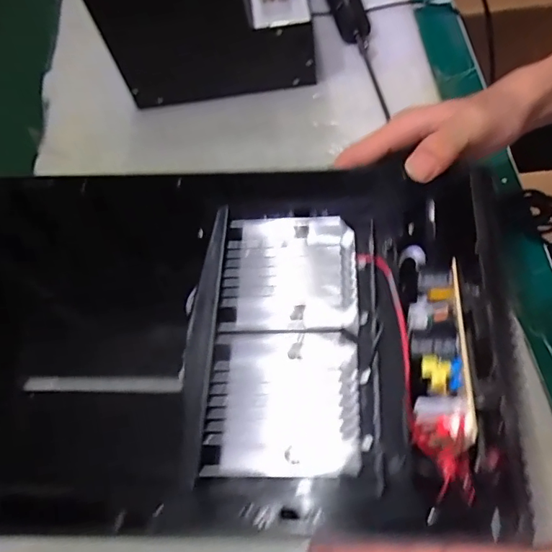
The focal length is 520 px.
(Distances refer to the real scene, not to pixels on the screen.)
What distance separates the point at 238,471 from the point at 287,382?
0.05 m

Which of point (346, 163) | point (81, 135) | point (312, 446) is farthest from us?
point (81, 135)

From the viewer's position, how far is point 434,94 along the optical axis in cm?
49.5

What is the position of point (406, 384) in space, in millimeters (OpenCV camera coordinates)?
(72, 59, 280)

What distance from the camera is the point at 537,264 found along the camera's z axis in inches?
15.50

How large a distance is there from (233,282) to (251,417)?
0.07 meters

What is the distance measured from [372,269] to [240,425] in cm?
11.6

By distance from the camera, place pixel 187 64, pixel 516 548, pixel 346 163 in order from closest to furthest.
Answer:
pixel 516 548 → pixel 346 163 → pixel 187 64

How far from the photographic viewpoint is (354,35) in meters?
0.51

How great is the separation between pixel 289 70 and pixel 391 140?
8.52 inches

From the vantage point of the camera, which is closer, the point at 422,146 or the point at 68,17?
the point at 422,146

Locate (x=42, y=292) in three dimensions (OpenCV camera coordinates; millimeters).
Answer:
(-168, 12, 393)

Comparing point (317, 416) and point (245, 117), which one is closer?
point (317, 416)

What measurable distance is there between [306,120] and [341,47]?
9.4cm

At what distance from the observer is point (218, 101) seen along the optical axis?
20.13 inches

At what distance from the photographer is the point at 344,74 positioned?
0.50m

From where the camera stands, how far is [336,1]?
501mm

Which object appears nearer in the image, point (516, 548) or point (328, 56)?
point (516, 548)

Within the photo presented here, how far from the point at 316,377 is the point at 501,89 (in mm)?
216

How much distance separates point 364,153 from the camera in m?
0.32

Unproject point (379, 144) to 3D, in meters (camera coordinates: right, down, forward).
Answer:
(0.065, -0.083, 0.317)

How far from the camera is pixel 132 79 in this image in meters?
0.48

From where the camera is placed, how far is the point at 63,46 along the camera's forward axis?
0.54 m
